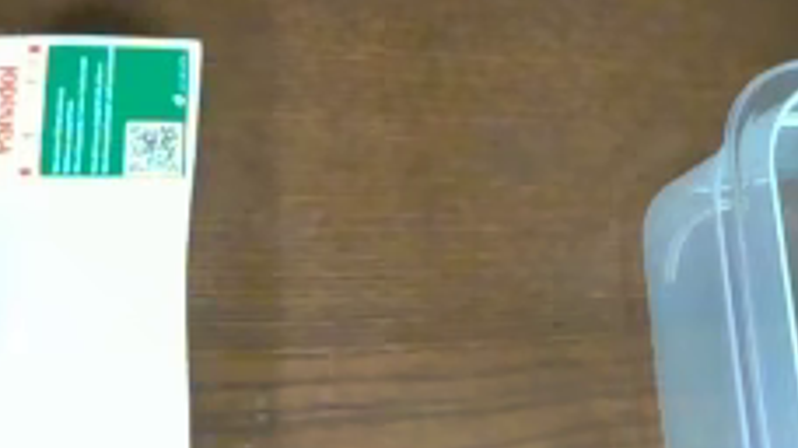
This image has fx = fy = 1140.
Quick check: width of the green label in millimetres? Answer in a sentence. For the green label, the width is 33 mm.
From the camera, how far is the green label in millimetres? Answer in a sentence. The green label has a depth from the camera of 277 mm.
